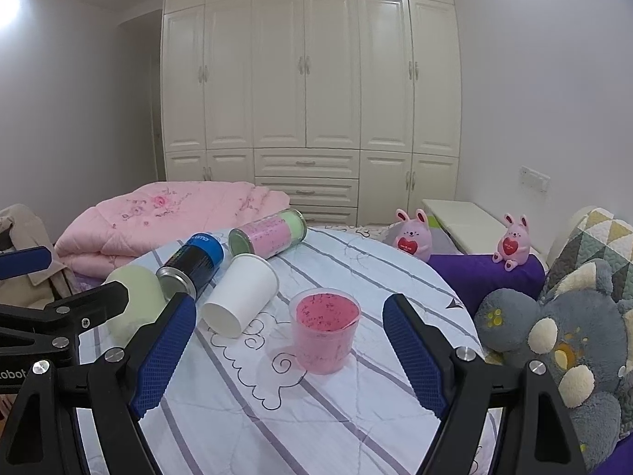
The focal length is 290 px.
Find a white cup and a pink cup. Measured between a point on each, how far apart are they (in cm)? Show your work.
White cup: pixel (240, 294), depth ≈ 30.0 cm
Pink cup: pixel (324, 334), depth ≈ 22.1 cm
Gap across the image ≈ 8.2 cm
Depth gap = 30.0 - 22.1 = 7.9 cm
Distance = sqrt(gap across the image^2 + depth gap^2) = sqrt(8.2^2 + 7.9^2) = 11.4 cm
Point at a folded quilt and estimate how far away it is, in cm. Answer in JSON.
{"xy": [164, 216], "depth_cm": 112.9}
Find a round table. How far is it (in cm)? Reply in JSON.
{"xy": [316, 437], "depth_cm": 17.9}
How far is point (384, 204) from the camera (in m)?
2.054
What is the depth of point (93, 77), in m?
2.184
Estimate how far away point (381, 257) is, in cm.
47.0
